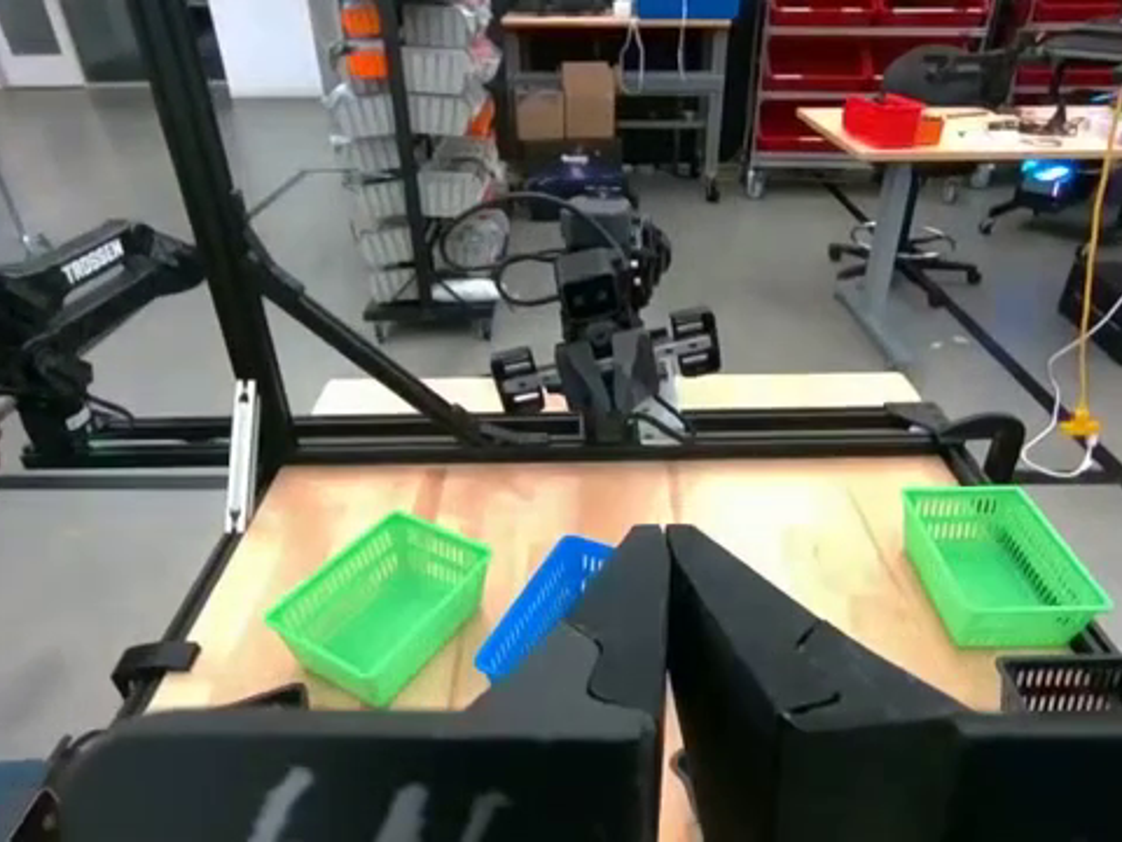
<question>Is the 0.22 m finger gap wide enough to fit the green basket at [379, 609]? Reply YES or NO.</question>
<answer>YES</answer>
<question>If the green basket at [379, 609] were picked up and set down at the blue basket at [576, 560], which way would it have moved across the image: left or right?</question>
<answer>right</answer>
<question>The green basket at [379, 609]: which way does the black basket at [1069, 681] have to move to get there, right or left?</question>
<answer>left</answer>
